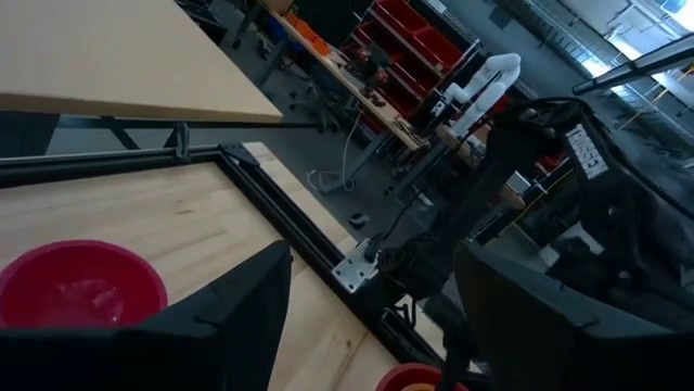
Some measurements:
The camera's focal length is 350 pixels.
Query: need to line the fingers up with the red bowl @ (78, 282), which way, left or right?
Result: Left.
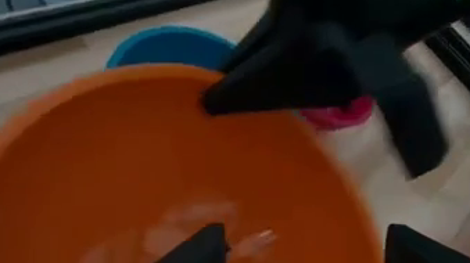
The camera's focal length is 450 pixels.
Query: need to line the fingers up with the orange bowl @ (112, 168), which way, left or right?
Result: Left.
